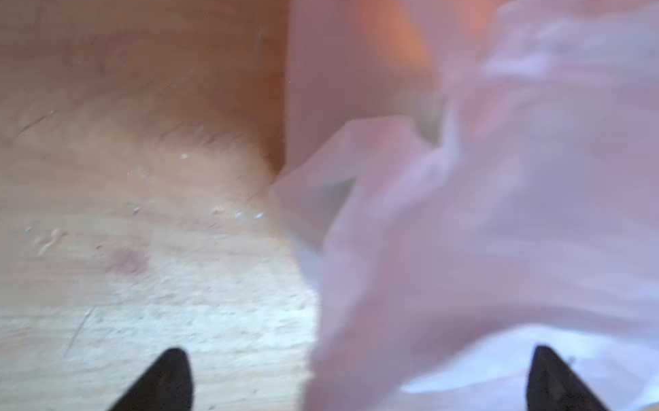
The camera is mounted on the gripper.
**Is the spot at pixel (205, 401) farther from the camera than the spot at pixel (54, 133), or is it the other way around?**
The spot at pixel (205, 401), it's more distant.

